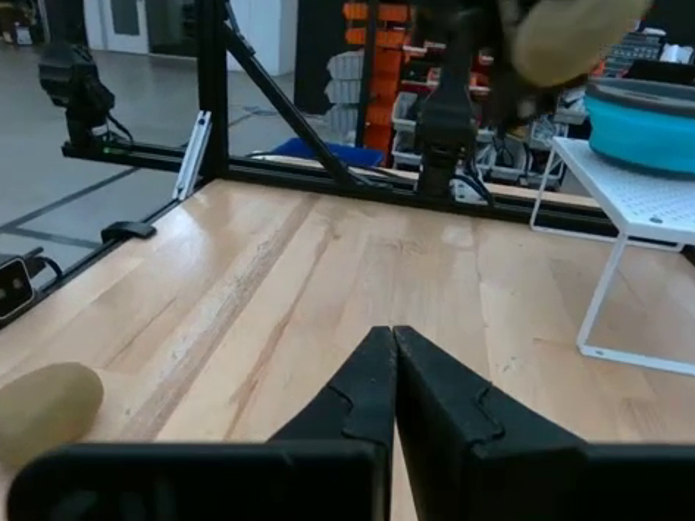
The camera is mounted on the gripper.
From the lens, the spot at pixel <181, 37> is about 5405mm away.
Measured from the camera, the closer of the spot at pixel <25, 413> and the spot at pixel <137, 413> is the spot at pixel <25, 413>.
The camera is separated from the spot at pixel <37, 169> by 3006mm.
The straight-line distance between the spot at pixel <181, 37> and the spot at pixel <137, 413> is 5991mm.
The spot at pixel <498, 313> and the spot at pixel <256, 79> are 485mm apart.
